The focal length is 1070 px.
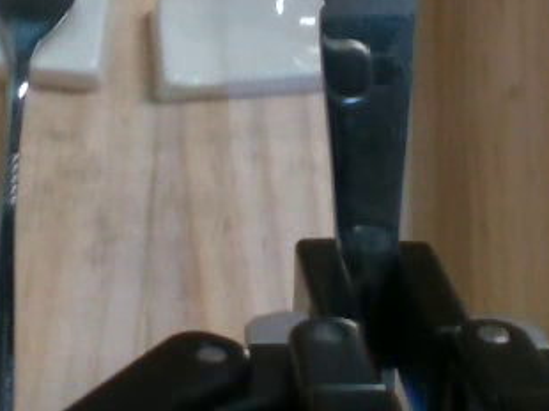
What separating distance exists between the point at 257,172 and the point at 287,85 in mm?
29

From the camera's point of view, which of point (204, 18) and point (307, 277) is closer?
point (307, 277)

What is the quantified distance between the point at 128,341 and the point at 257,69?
0.094 m

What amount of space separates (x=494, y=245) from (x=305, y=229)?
5.9 cm

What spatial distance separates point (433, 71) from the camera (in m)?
0.353

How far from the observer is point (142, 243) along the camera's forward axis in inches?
13.19

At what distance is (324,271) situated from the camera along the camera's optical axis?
6.81 inches

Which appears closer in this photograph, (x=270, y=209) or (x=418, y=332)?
(x=418, y=332)

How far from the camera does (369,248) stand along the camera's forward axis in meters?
0.177

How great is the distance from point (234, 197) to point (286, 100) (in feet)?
0.118

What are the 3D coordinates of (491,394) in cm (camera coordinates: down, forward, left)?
(2.2, 12.9, -2.5)

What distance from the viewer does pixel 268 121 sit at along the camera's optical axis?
344 millimetres

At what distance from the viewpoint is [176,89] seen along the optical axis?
333 mm

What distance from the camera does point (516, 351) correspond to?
141 millimetres

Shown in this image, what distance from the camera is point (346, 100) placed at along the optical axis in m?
0.172

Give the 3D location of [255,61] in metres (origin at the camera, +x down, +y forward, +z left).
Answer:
(-0.046, 0.336, 0.006)

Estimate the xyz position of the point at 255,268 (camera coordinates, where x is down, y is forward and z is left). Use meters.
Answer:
(0.020, 0.338, 0.006)

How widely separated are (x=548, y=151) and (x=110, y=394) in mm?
180

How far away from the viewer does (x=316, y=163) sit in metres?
0.344

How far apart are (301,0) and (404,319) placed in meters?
0.195
